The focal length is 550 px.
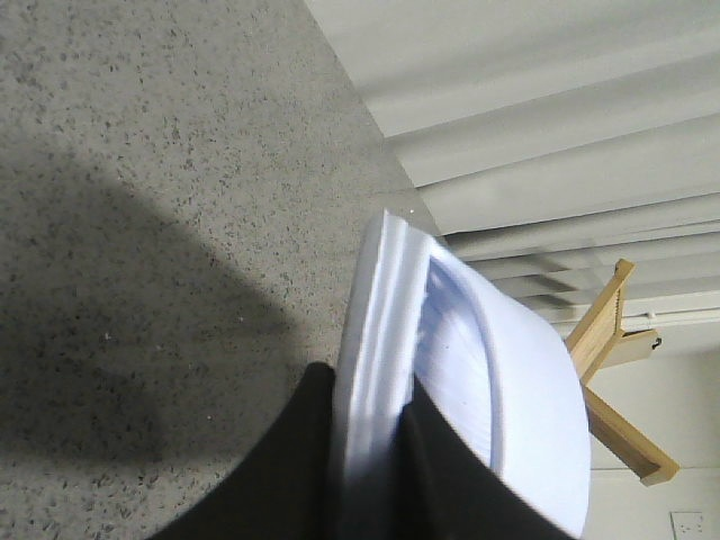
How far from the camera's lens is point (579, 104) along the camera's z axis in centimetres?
62.0

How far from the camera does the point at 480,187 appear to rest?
77.6 centimetres

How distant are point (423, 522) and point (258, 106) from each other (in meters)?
0.317

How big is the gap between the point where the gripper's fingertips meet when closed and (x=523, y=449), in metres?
0.070

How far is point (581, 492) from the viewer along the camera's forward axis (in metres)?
0.184

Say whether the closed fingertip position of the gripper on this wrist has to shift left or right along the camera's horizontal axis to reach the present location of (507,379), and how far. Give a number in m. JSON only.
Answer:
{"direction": "right", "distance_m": 0.042}

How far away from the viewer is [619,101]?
0.607 m

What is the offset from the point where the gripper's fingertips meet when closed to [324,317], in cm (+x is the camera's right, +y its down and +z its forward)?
(-2.6, 1.8, 28.6)

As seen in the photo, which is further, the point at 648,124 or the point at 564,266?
the point at 564,266

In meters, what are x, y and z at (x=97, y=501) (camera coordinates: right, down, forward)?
(-0.093, 0.090, 0.198)

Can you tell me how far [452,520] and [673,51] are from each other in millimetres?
560

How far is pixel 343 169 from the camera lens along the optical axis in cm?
48.4

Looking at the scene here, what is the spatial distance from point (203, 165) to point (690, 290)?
3.831ft

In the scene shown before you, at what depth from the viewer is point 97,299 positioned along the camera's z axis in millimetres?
211

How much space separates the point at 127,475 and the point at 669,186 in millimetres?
749

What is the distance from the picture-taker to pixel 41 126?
199 mm

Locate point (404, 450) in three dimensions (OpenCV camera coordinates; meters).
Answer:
(0.007, 0.032, 0.087)

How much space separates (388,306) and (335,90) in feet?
1.393

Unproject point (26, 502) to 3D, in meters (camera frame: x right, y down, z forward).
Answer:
(-0.104, 0.079, 0.174)

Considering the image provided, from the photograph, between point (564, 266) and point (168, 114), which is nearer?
point (168, 114)

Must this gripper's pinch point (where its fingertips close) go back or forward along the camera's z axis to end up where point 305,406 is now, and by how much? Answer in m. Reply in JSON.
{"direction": "back", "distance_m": 0.024}

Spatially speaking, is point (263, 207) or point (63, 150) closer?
point (63, 150)

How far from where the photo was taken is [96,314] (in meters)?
0.209

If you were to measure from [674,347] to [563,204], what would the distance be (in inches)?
43.09

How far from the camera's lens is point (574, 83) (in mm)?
550

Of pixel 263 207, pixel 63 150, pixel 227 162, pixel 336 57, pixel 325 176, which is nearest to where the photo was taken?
pixel 63 150

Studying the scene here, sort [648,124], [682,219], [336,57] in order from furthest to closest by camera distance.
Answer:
[682,219] → [648,124] → [336,57]
